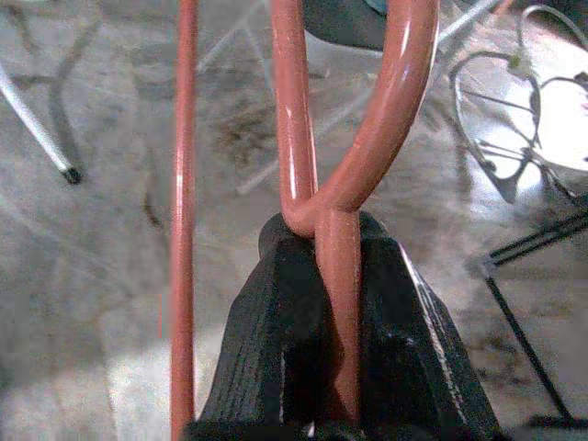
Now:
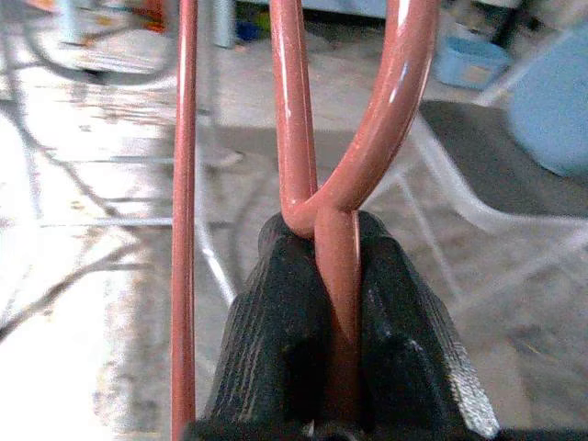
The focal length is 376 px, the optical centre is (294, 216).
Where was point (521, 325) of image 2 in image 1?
hidden
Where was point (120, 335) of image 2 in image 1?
out of view
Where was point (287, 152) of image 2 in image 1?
moved
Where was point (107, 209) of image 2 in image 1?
out of view
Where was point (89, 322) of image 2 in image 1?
out of view
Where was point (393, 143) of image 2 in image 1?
on the gripper
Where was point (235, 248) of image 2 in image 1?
[60, 105]
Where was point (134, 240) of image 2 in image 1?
out of view
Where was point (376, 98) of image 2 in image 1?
on the gripper
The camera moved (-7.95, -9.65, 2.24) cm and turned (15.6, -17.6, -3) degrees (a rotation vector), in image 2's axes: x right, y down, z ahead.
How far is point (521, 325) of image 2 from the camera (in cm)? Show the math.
Same point in image 1: hidden, so can't triangulate
Depth by eye ~ 91.2 cm
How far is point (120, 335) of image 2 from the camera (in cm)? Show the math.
Same point in image 1: out of view, so can't triangulate
Depth by eye ~ 77.1 cm
